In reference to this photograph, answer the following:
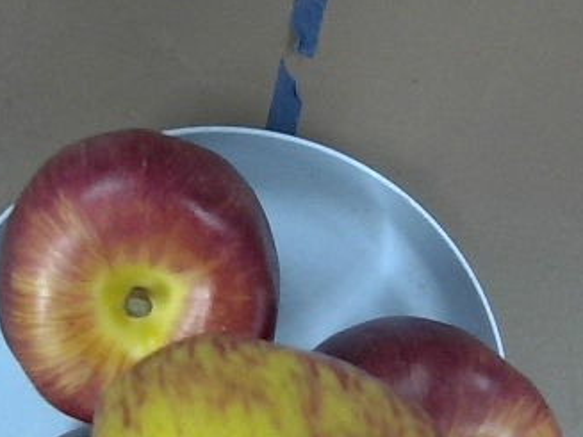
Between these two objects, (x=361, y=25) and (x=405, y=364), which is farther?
(x=361, y=25)

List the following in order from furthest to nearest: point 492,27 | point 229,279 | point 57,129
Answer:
point 492,27 > point 57,129 > point 229,279

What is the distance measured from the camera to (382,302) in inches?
10.62

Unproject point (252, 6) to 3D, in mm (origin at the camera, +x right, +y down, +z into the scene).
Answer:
(-13, -66, 263)

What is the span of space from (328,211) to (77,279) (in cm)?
9.8

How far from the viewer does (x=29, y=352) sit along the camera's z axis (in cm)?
19.2

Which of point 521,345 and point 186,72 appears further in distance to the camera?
point 521,345

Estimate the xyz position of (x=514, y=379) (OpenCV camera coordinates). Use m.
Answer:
(0.056, 0.041, 0.217)

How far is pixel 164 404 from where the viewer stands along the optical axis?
118 millimetres

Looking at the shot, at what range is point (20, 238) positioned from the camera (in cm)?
19.2

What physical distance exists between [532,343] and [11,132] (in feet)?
0.598

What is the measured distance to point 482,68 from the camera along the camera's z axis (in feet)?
0.903

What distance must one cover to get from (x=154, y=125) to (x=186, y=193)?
0.235 feet

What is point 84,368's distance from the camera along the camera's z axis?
0.626ft

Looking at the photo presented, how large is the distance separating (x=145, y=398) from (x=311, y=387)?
0.081ft

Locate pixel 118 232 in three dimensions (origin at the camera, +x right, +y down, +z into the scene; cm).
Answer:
(-4.0, 0.3, 19.0)

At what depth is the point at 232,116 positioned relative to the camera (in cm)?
26.3

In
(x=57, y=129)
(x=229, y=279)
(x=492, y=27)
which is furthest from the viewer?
(x=492, y=27)

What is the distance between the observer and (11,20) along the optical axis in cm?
25.1

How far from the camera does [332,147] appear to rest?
0.882ft

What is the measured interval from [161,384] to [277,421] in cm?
1.8

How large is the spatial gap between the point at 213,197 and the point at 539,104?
0.430ft
